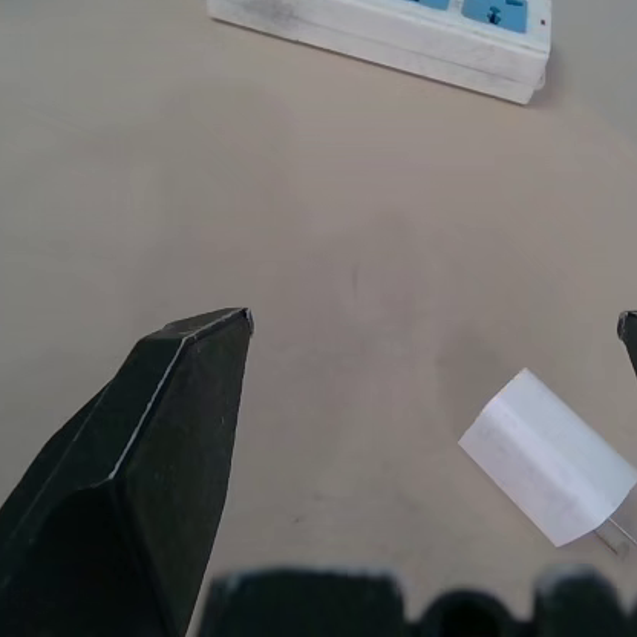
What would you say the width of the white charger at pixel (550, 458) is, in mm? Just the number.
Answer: 50
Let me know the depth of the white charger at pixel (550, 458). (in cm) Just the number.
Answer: 18.8
